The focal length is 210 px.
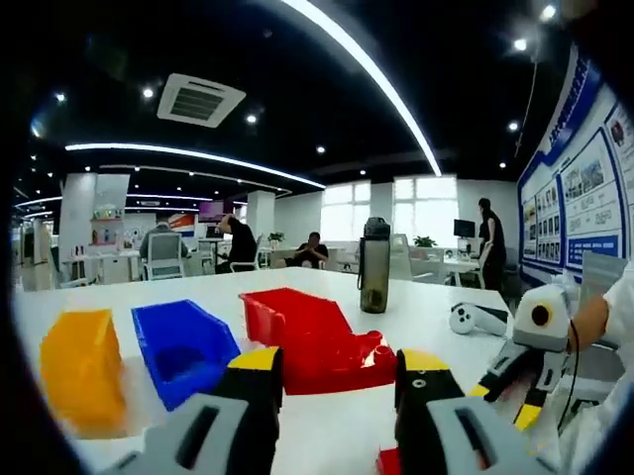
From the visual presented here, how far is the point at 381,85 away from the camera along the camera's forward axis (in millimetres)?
1547

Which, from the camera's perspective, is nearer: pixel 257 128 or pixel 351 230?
pixel 257 128

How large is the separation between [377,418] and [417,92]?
9.542 feet

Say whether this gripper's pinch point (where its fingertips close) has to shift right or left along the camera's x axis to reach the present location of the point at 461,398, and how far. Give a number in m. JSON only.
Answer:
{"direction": "right", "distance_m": 0.049}

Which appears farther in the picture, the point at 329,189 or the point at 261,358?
the point at 329,189

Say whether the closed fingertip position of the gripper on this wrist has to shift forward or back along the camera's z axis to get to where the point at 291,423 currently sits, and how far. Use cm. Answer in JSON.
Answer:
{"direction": "forward", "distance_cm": 3.3}

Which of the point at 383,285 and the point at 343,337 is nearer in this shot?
the point at 343,337

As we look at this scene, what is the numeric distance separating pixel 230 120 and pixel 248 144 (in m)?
0.911

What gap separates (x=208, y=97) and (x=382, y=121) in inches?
97.52

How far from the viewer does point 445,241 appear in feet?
14.309

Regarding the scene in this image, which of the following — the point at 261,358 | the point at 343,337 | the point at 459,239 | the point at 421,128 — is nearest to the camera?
the point at 261,358

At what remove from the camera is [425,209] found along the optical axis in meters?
4.601

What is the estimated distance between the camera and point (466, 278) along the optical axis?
2372 millimetres

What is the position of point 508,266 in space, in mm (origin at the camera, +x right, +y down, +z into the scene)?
(3879, 287, 3332)

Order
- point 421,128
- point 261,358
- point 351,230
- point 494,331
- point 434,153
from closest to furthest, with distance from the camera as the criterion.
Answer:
point 261,358 → point 494,331 → point 421,128 → point 434,153 → point 351,230

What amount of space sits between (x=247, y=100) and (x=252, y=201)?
12.376 feet

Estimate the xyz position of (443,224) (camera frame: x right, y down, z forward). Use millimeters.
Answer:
(2648, -691, 4390)

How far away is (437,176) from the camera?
4.452 m

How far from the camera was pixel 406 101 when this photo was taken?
206.7cm

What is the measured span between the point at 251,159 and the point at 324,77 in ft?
9.023

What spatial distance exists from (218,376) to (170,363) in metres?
0.109

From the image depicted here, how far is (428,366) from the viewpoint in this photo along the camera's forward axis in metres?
0.079

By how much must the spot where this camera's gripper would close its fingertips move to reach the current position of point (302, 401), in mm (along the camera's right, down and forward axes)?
(-29, 119, 71)

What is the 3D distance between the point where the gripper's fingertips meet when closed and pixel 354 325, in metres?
0.334

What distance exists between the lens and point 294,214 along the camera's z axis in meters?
6.069

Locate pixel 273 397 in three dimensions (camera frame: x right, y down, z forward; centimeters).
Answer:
(-2.3, 5.7, 6.7)

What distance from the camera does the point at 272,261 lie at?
369.0 centimetres
